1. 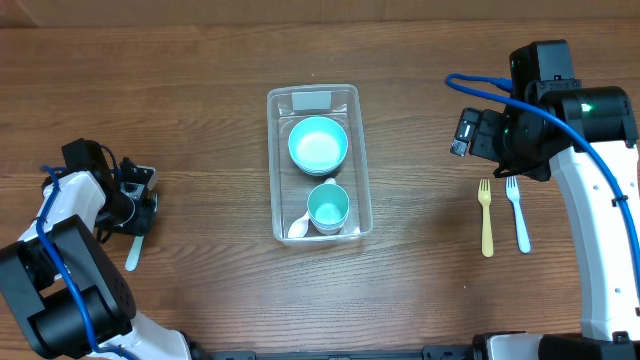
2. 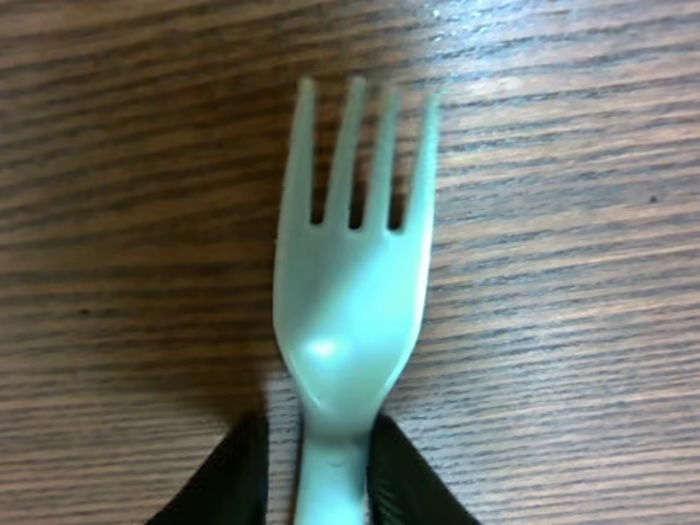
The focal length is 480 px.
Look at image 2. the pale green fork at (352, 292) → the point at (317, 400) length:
0.022 m.
